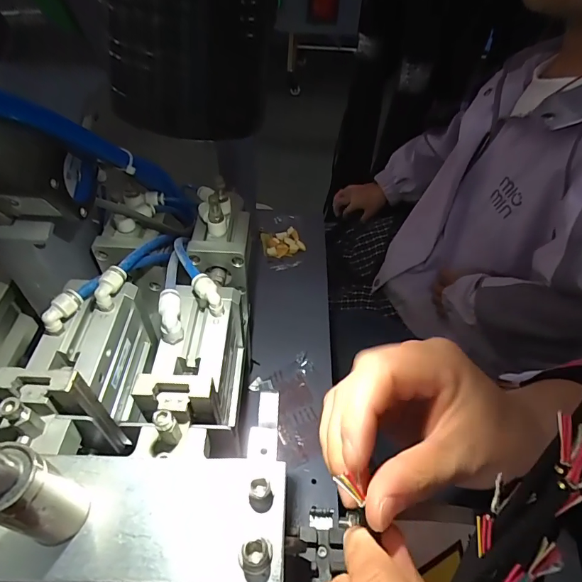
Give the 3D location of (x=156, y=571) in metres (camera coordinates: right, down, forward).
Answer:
(-0.043, 0.091, 0.130)

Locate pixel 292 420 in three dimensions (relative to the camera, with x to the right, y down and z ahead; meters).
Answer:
(0.002, 0.122, 0.379)

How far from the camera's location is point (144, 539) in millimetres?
135

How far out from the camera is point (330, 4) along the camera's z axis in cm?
32.8

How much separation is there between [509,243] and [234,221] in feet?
1.23

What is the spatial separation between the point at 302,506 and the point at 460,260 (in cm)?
41.2

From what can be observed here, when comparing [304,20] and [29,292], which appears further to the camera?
[304,20]

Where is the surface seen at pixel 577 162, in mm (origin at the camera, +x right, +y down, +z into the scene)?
(276, -124, 387)

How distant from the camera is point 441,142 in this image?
0.67 metres

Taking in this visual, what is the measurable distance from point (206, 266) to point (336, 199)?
0.51 metres

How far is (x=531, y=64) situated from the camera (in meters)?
0.48

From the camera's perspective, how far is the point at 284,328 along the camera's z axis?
17.81 inches

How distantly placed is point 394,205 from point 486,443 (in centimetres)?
61.2

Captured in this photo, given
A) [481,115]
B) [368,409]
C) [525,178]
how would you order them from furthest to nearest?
[481,115]
[525,178]
[368,409]

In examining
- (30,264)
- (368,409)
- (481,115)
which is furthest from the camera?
(481,115)

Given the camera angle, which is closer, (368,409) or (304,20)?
(368,409)

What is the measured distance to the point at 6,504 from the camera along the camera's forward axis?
103 mm

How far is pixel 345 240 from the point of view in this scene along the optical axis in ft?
2.47

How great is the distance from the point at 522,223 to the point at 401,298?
0.22m

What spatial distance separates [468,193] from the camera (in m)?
0.53

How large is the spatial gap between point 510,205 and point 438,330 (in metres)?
0.23

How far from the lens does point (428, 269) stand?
0.63m

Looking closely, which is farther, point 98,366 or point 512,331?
point 512,331
